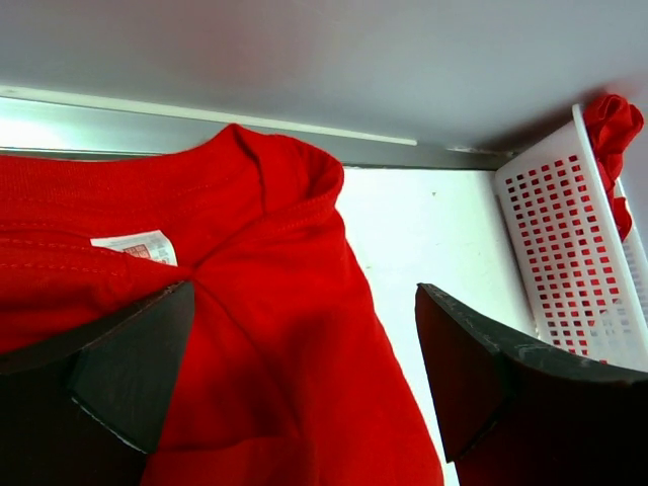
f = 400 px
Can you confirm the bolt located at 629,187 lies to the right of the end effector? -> I don't see a bolt.
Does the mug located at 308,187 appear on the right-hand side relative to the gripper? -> This image doesn't seem to have a mug in it.
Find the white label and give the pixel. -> 137,247
